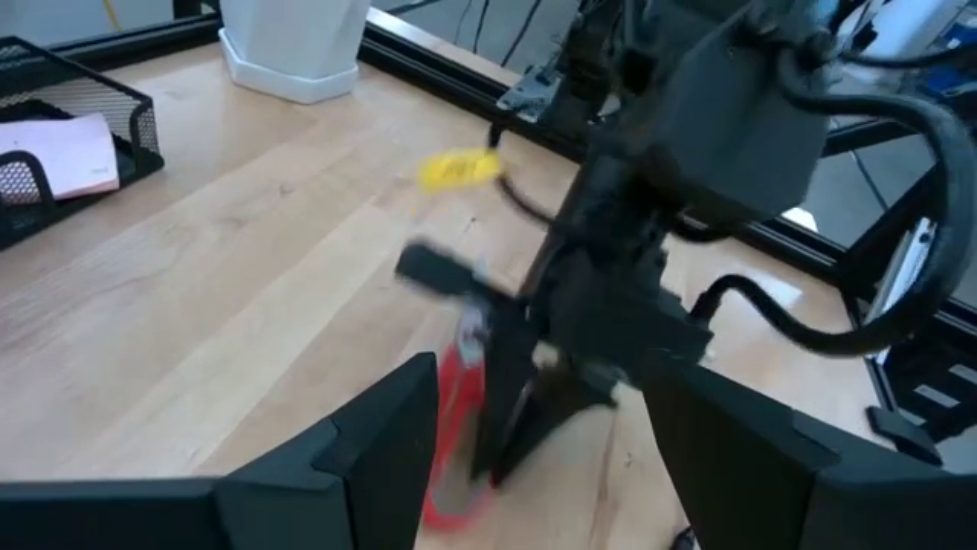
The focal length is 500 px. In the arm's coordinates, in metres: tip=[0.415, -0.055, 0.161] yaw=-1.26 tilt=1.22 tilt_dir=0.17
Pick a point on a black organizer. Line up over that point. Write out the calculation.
Black organizer: pixel (52, 90)
Going straight down, the gripper lands: below the image
Error right in the image ≈ -0.287 m
Error up in the image ≈ 0.279 m
Image right, in the arm's axes = (cos(yaw), sin(yaw)) = (cos(-1.26), sin(-1.26)) = (0.306, -0.952)
Image up, in the arm's axes = (-sin(yaw), cos(yaw)) = (0.952, 0.306)
Move = error right × image right + error up × image up = -0.287 × (0.306, -0.952) + 0.279 × (0.952, 0.306) = (0.178, 0.359) m
New position = tip + move = (0.415, -0.055) + (0.178, 0.359) = (0.593, 0.304) m
Length of the move = √(0.178² + 0.359²) = 0.401 m
Lined up before moving (within 0.02 m)? 0.401 ≥ 0.02, so no
